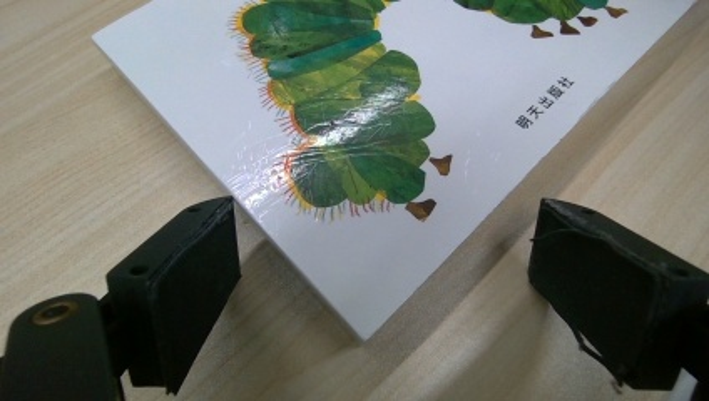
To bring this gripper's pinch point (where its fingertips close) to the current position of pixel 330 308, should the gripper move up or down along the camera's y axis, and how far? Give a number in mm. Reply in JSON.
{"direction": "down", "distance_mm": 20}

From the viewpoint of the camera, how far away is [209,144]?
96 millimetres

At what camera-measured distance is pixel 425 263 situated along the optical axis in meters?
0.088

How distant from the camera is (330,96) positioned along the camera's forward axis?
0.103 meters

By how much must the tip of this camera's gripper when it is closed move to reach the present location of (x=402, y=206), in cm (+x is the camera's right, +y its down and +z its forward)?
(0.2, -0.6, -2.3)

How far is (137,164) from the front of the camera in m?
0.117

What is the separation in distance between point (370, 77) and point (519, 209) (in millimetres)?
60

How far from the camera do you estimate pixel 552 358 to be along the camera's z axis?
0.092 metres

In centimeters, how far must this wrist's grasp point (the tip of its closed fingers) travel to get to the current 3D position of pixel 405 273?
2.6

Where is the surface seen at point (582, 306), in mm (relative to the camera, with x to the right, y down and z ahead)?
(47, 22, 75)

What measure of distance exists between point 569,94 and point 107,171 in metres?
0.144

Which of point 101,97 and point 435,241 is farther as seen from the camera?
point 101,97

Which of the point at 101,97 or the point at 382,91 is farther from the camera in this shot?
the point at 101,97

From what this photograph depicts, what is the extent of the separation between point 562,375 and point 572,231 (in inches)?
1.60

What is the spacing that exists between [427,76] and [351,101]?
24mm

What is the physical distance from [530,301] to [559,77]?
2.60 inches

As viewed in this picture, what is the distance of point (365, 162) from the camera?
0.311 ft

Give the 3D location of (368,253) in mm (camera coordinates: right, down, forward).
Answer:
(4, 14, 95)

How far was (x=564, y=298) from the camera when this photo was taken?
3.15 inches

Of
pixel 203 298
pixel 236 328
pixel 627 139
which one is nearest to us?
pixel 203 298

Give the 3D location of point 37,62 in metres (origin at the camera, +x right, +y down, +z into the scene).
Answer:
(-0.119, -0.052, 0.135)

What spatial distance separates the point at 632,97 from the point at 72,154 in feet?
0.634

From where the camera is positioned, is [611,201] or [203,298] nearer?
[203,298]

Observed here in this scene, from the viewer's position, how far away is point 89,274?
0.102 meters

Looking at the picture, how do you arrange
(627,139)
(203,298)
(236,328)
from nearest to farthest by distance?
(203,298)
(236,328)
(627,139)

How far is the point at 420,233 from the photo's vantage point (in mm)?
89

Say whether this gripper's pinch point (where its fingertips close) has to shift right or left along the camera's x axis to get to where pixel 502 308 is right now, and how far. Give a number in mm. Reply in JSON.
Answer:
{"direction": "right", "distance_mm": 30}
